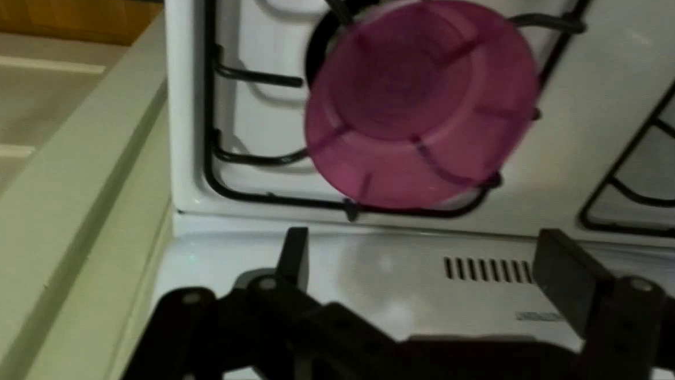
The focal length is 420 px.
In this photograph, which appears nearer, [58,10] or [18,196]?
[18,196]

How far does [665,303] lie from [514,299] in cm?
25.4

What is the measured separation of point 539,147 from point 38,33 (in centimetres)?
125.6

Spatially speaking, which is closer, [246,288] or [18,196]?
[246,288]

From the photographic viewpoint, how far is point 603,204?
1.275 feet

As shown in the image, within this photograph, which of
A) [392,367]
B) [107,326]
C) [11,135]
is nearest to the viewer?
[392,367]

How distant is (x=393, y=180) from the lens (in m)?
0.261

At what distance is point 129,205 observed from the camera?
471mm

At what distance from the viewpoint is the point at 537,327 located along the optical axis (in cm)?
33.3

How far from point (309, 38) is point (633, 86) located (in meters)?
0.240

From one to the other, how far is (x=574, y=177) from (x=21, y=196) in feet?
1.732

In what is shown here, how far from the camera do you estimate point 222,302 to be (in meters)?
0.114

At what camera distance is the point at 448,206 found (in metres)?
0.369

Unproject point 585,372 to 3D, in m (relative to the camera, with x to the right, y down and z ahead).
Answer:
(0.044, 0.032, 0.074)

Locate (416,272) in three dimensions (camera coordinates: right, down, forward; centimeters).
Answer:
(6.6, 6.9, 34.9)

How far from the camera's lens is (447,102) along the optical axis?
0.824ft

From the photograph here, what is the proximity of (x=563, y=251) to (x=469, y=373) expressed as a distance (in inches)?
2.94

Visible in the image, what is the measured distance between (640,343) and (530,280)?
0.304 meters

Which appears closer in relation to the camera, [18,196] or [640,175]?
[640,175]

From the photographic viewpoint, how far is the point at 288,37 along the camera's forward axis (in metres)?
0.280

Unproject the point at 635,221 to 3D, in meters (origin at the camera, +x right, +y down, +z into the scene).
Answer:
(0.290, 0.031, 0.410)

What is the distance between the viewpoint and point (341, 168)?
0.798ft

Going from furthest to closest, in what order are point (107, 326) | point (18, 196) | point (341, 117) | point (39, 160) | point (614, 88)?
point (39, 160)
point (18, 196)
point (107, 326)
point (614, 88)
point (341, 117)
